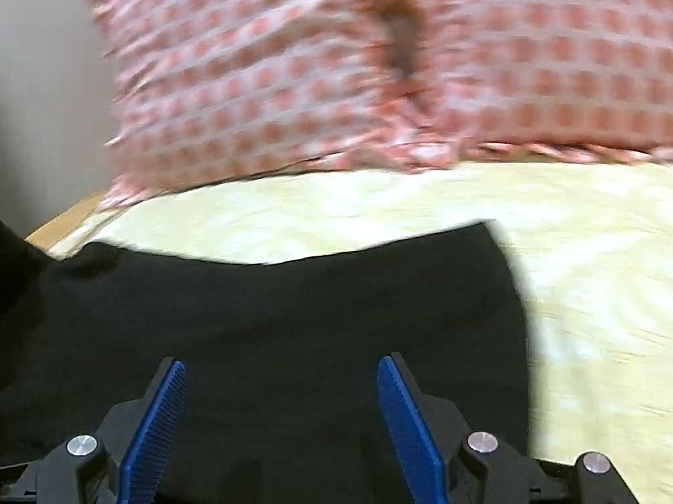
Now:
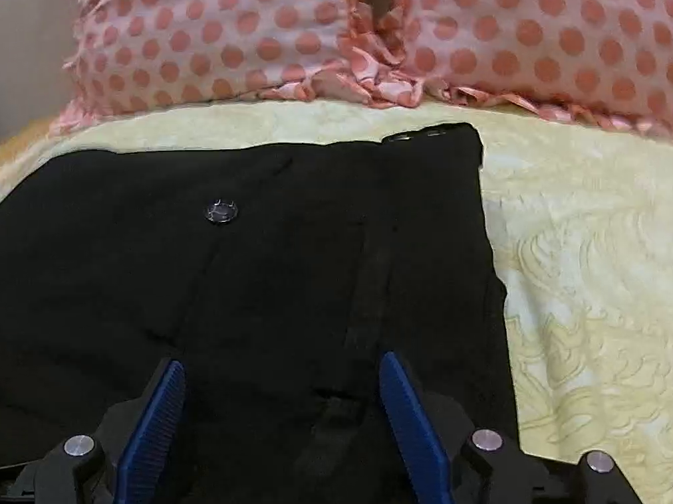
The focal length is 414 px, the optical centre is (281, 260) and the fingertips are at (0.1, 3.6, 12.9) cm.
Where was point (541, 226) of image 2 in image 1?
[567, 271]
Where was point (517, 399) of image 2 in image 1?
[547, 427]
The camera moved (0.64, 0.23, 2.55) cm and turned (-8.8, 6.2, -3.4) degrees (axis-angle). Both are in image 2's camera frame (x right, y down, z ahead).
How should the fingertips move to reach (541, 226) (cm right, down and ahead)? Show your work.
In image 1: (567, 271)
Lens distortion: too large to triangulate
Depth by eye ≈ 18.6 cm
Right of the camera ≈ 13.7 cm
Down from the camera ≈ -1.8 cm
From the fingertips = (right, down, depth) - fingertips = (13.7, -1.8, 18.6) - (0.1, 3.6, 12.9) = (13.6, -5.4, 5.7) cm
Between the fingers? no
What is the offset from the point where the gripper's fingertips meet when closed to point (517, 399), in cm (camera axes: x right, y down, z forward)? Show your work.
In image 1: (547, 427)
Lens distortion: too large to triangulate
Depth by eye ≈ 11.7 cm
Right of the camera ≈ 8.0 cm
Down from the camera ≈ 4.7 cm
From the fingertips = (right, down, depth) - fingertips = (8.0, 4.7, 11.7) - (0.1, 3.6, 12.9) = (7.9, 1.1, -1.2) cm
Between the fingers? no
